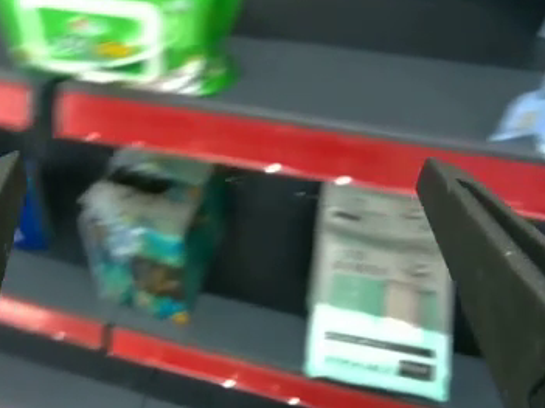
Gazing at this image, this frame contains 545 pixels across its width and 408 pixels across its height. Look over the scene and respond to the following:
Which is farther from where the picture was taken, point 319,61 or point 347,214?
point 347,214

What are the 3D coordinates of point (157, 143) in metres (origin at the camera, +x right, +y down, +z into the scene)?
(-0.101, -0.053, 0.440)

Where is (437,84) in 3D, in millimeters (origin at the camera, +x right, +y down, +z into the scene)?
(144, -107, 486)

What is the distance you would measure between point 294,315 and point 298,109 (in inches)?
16.00

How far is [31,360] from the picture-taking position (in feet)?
3.27

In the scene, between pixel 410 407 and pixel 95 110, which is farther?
pixel 410 407

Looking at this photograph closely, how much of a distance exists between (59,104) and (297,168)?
0.22 meters

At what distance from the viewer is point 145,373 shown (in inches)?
39.95

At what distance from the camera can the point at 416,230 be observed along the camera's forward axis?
745 mm

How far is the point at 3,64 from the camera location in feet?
1.43

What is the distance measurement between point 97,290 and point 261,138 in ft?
1.45

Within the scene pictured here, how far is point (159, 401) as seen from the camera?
3.221 feet

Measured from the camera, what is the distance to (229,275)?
0.79 m

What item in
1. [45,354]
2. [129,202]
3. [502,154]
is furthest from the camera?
[45,354]

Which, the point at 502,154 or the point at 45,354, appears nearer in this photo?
the point at 502,154

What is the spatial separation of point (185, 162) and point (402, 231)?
0.31 m

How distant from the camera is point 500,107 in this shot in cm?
46.5

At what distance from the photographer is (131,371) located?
1.01 metres

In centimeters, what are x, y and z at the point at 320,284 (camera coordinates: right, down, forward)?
(6.1, 10.8, 70.3)

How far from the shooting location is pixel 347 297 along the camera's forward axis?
2.301ft

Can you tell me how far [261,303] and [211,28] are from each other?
1.534 feet

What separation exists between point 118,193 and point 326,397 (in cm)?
37.5

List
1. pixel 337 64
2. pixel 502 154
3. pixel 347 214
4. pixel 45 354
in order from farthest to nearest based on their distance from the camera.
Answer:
1. pixel 45 354
2. pixel 347 214
3. pixel 337 64
4. pixel 502 154
